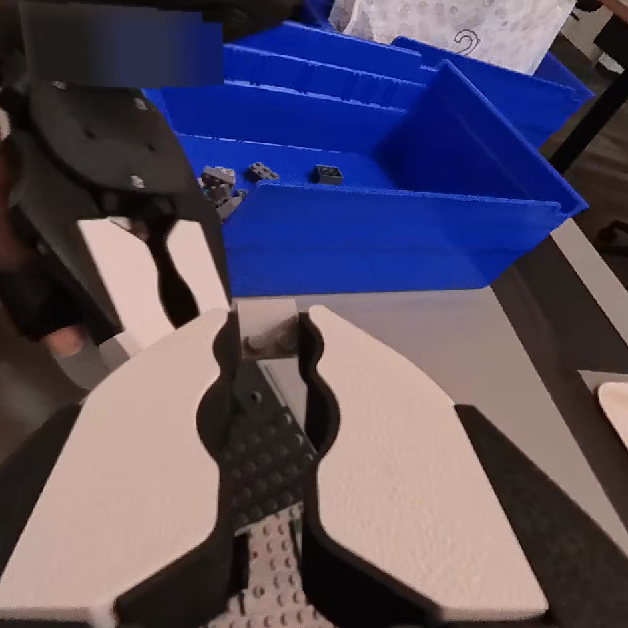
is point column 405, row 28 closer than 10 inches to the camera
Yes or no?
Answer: no
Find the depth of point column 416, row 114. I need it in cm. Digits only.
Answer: 55.9
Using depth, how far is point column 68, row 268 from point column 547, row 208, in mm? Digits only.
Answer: 346
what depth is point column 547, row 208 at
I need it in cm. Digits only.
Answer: 40.7
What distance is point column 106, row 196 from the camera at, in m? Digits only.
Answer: 0.191
